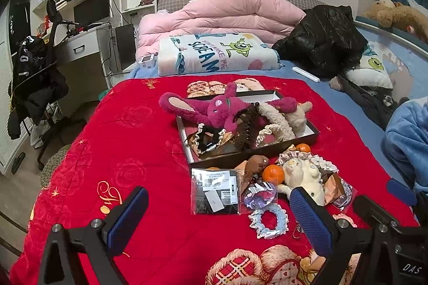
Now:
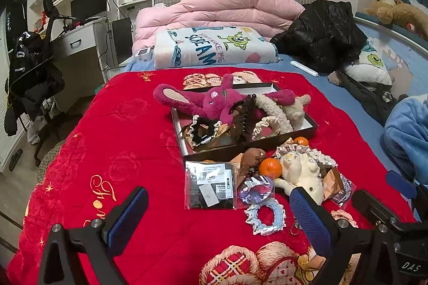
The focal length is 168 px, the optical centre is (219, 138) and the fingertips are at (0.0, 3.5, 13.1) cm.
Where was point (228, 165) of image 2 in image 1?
[233, 172]
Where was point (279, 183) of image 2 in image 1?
[281, 188]
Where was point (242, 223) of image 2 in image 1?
[247, 227]
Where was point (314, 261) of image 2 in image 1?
[316, 264]
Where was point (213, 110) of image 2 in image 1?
[218, 118]
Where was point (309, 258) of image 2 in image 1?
[311, 261]
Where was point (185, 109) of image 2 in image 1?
[190, 117]
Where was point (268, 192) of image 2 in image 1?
[271, 197]
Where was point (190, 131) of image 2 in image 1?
[196, 139]
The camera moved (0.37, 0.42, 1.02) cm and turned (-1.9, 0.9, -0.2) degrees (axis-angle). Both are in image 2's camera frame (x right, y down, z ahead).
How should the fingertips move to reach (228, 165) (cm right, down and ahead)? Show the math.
In image 1: (233, 172)
Lens distortion: small
Corrected for the turn = (233, 172) rotated by (1.9, -0.9, 0.2) degrees = (230, 166)
Disparity in x = 230 - 228 = 2 px, too small to triangulate
Depth: about 25.9 cm
Right of the camera: about 1.5 cm
Down from the camera: about 4.4 cm
From the fingertips = (right, down, depth) - fingertips = (1.5, 4.4, 25.9) - (0.0, 3.5, 13.1) = (1.5, 0.9, 12.8) cm
Between the fingers? no
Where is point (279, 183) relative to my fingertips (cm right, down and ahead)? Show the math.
In image 1: (281, 188)
Lens distortion: small
Corrected for the turn = (281, 188) rotated by (1.9, -0.9, 0.2) degrees = (277, 182)
Disparity in x = 277 - 279 = -2 px, too small to triangulate
Depth: about 24.4 cm
Right of the camera: about 9.3 cm
Down from the camera: about 7.1 cm
From the fingertips = (right, down, depth) - fingertips = (9.3, 7.1, 24.4) - (0.0, 3.5, 13.1) = (9.3, 3.6, 11.3) cm
Between the fingers? no
